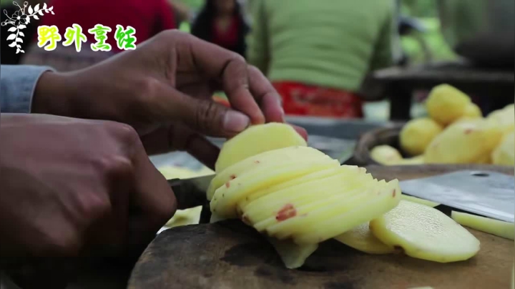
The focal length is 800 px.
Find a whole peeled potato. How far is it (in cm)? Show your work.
Location: (464, 143)
Opposite edges: (424, 155), (501, 131)
Size in pixels = sqrt((501 - 424)^2 + (155 - 131)^2) = 81 px
Physical size: about 8.5 cm
Depth = focal length * physical size / size in pixels = 800 * 8.5 / 81 = 84.0 cm
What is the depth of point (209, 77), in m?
0.78
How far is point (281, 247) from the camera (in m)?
0.58
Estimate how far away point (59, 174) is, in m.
0.55
